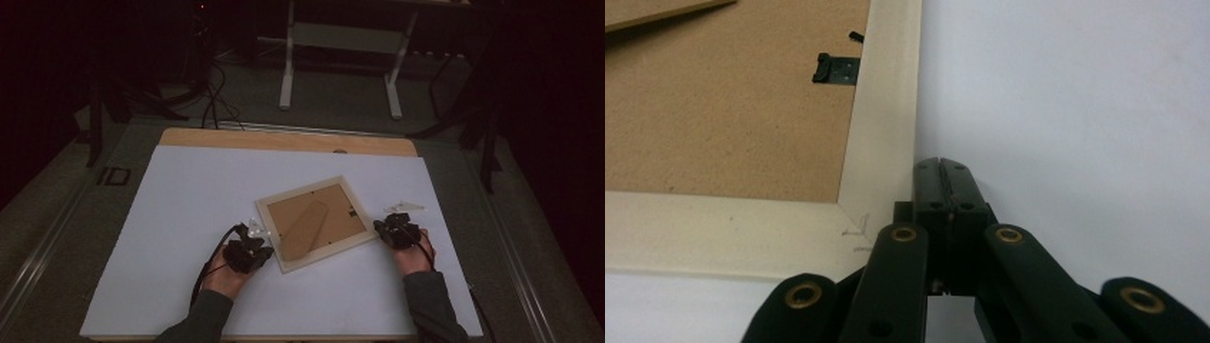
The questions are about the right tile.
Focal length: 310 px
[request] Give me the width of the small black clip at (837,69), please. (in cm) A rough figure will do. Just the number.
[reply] 2
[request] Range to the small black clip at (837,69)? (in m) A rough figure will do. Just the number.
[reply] 0.14
